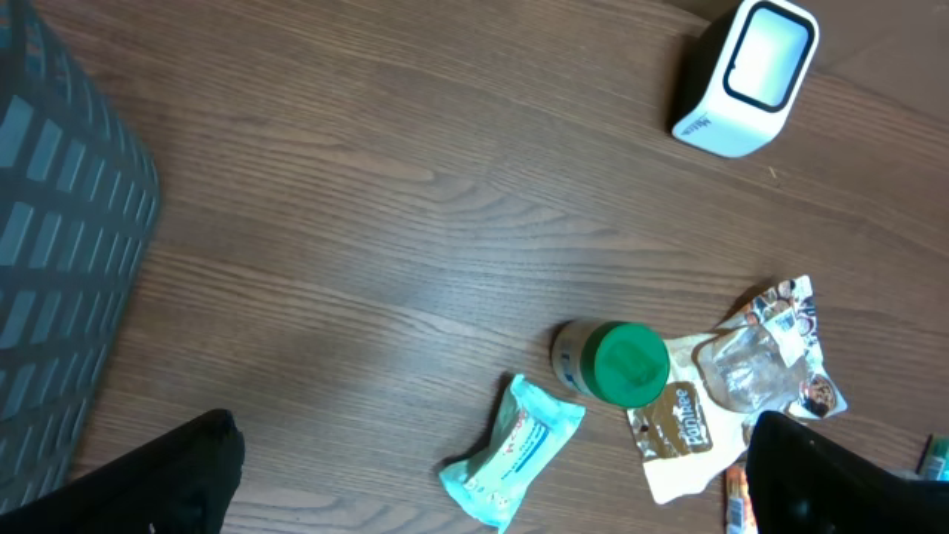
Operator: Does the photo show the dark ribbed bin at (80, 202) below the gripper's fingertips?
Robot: No.
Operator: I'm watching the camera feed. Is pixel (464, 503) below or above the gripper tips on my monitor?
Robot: Below.
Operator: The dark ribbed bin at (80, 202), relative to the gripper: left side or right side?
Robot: Left.
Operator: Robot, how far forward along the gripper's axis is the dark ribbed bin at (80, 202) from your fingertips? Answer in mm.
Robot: 169mm.
